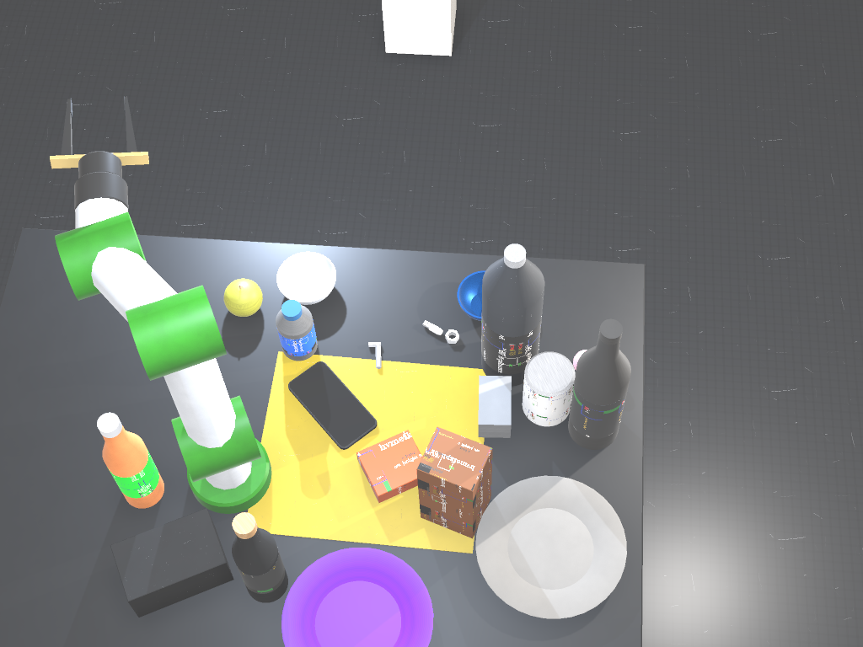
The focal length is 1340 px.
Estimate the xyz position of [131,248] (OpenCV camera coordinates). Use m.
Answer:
(-0.395, -0.099, 1.763)

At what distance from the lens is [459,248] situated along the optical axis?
291.7cm

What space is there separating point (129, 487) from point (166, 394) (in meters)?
0.206

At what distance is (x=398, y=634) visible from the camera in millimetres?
1875

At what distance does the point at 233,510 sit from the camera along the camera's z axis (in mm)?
1960

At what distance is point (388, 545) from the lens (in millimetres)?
1945

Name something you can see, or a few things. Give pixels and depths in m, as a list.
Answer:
- phone (332,405): 2.050 m

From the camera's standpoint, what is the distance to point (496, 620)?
74.23 inches

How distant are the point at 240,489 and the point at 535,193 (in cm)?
126.7

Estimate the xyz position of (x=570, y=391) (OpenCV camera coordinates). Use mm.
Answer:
(204, 99, 1963)

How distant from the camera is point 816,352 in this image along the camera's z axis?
276.8cm

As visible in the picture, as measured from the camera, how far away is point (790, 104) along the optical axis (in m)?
3.091

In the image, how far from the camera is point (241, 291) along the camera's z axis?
2.101 meters

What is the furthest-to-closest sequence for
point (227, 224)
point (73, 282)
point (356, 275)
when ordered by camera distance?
point (227, 224)
point (356, 275)
point (73, 282)

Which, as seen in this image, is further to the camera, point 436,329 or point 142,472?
point 436,329

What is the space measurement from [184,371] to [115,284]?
0.147 metres

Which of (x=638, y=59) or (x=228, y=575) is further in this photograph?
(x=638, y=59)

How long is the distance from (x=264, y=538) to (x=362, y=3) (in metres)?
1.846
